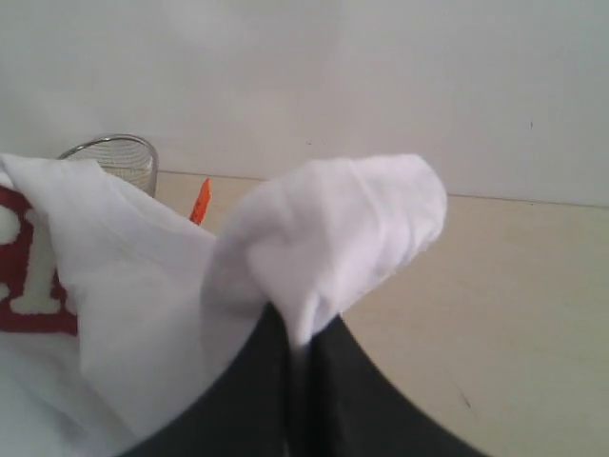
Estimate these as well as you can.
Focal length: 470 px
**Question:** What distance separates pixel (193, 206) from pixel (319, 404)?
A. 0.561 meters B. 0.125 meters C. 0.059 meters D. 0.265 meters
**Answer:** A

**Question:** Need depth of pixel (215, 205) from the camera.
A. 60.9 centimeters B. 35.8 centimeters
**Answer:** A

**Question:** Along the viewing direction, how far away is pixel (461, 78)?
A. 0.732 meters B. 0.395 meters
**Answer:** B

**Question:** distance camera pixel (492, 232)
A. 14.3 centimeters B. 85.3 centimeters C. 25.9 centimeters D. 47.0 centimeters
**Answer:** D

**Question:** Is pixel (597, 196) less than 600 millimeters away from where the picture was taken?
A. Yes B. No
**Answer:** A

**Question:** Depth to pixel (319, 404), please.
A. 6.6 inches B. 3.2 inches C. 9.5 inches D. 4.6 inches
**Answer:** B

